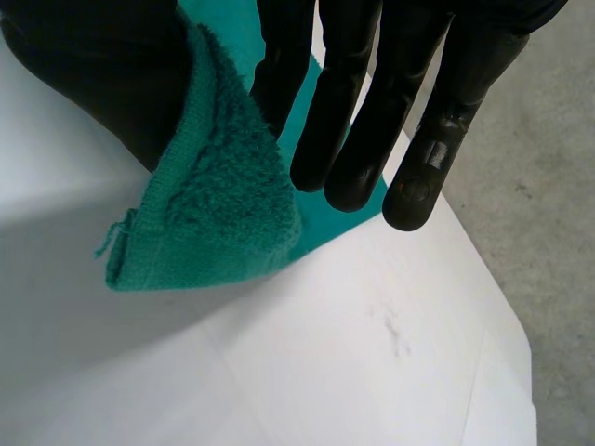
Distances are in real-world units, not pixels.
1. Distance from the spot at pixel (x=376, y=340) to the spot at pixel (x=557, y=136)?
45.3 cm.
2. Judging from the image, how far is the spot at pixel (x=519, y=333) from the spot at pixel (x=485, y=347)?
19.0 cm.
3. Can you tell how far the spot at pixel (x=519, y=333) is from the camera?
58.4 cm.
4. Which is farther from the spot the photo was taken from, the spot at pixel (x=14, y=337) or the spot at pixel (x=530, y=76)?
The spot at pixel (x=530, y=76).
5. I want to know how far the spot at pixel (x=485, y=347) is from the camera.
44.5 cm.
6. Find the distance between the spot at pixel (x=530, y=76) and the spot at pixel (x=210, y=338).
57.8 cm.
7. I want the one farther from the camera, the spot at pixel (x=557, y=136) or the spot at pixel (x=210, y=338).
The spot at pixel (x=557, y=136).
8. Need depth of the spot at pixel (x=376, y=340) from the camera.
28.5 cm.
